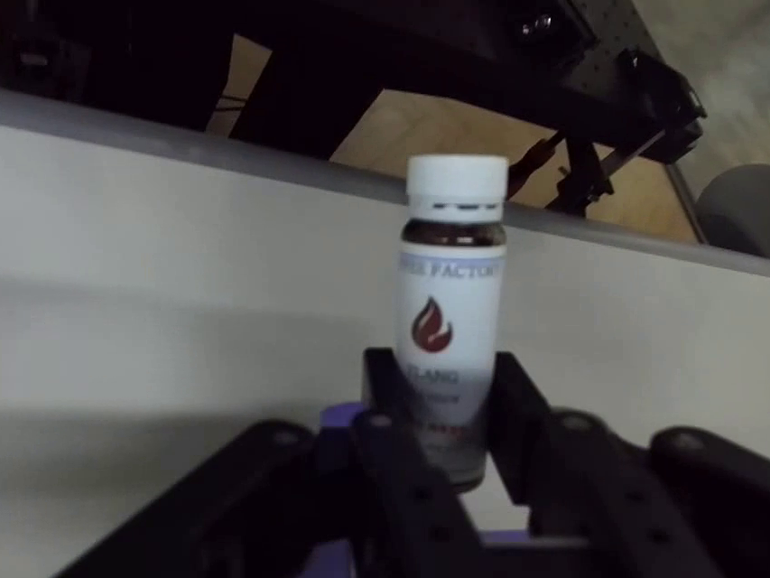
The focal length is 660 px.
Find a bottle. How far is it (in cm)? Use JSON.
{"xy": [458, 183], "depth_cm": 14.2}
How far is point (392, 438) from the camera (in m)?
0.12
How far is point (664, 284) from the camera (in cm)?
55.7
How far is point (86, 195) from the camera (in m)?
0.33
